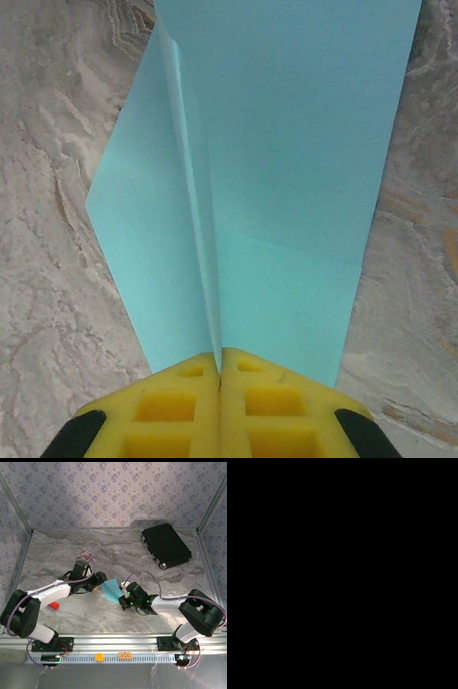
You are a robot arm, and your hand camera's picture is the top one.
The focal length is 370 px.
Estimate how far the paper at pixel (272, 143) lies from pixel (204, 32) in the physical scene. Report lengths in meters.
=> It comes to 0.055 m.
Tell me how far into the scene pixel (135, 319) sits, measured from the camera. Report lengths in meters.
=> That's 0.120 m.
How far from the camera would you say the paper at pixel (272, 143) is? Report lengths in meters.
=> The camera is 0.123 m from the paper at pixel (272, 143).
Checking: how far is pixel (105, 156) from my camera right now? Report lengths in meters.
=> Approximately 0.140 m.
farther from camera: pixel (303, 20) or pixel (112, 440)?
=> My answer is pixel (303, 20).
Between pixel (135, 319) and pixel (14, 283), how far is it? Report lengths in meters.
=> It comes to 0.053 m.
